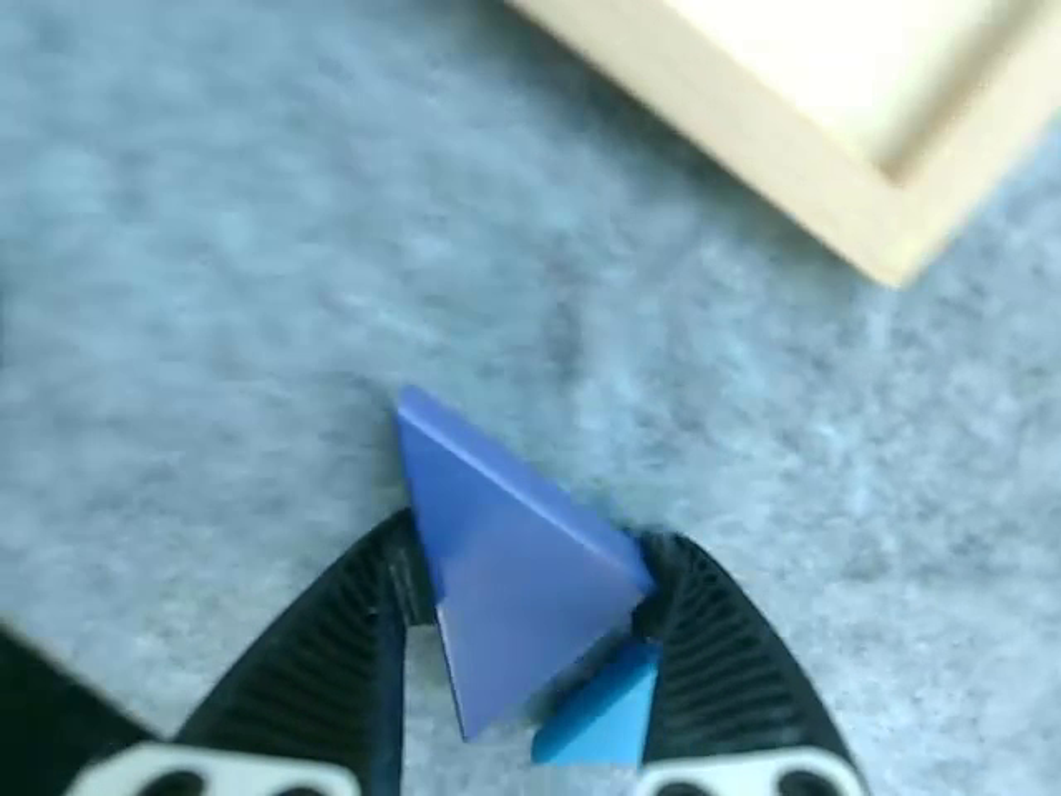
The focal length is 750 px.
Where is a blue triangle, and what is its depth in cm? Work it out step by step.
Pixel: (536, 579)
Endpoints: (430, 564), (608, 525)
Apparent span = sqrt((608 - 430)**2 + (564 - 525)**2) = 182 px
Physical span ~ 2.6 cm
Distance = focal length * physical span / apparent span = 750 * 2.6 / 182 = 10.7 cm
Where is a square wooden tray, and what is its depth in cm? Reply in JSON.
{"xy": [874, 116], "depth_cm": 8.8}
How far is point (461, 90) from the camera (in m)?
0.090
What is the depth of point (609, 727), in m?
0.121
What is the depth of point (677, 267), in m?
0.098
